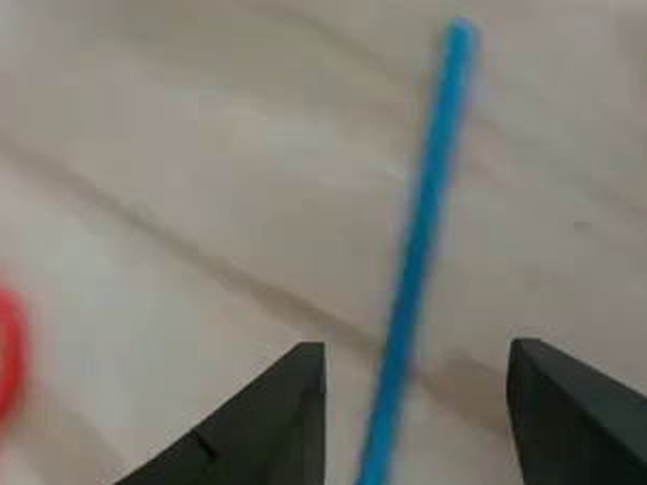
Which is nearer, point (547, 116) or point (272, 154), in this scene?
point (547, 116)

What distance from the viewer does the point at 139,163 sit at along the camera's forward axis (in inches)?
7.06

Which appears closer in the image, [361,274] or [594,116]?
[594,116]

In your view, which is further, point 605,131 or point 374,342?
point 374,342

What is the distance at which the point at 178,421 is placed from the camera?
0.17 metres

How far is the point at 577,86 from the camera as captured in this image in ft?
0.38

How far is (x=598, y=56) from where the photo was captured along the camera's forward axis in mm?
115

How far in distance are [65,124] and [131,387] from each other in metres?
0.07

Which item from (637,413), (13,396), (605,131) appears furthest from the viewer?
(13,396)

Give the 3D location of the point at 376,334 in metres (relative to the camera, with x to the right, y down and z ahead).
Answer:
(0.011, 0.018, 0.138)

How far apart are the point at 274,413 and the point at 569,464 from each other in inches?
1.53

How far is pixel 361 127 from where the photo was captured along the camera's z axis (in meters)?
0.14

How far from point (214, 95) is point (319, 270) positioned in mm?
51

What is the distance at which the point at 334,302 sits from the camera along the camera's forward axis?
0.14 meters

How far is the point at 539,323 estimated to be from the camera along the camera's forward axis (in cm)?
11.9

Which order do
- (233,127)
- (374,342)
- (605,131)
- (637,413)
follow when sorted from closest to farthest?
1. (637,413)
2. (605,131)
3. (374,342)
4. (233,127)

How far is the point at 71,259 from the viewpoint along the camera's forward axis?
19.4 cm

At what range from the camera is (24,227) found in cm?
20.7

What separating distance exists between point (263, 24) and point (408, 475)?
10.1cm

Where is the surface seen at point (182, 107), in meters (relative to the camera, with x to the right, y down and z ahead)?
(-0.034, -0.032, 0.171)

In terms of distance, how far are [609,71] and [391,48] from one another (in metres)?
0.04

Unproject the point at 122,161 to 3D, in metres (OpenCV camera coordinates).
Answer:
(-0.051, -0.021, 0.183)
